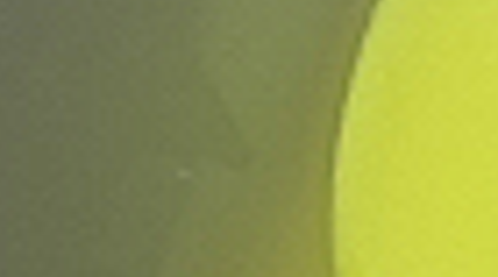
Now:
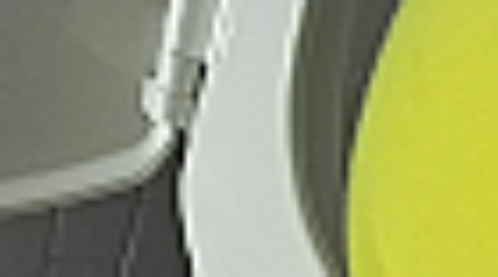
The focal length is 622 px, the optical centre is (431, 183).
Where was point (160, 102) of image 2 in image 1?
out of view
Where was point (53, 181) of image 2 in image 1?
out of view
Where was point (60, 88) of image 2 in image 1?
out of view
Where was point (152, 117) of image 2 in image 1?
out of view
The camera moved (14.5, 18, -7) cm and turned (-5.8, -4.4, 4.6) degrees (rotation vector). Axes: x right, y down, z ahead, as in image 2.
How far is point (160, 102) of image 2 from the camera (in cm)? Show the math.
Same point in image 1: out of view, so can't triangulate
Depth ≈ 32.6 cm
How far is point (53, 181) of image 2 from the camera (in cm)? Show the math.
Same point in image 1: out of view, so can't triangulate
Depth ≈ 32.9 cm
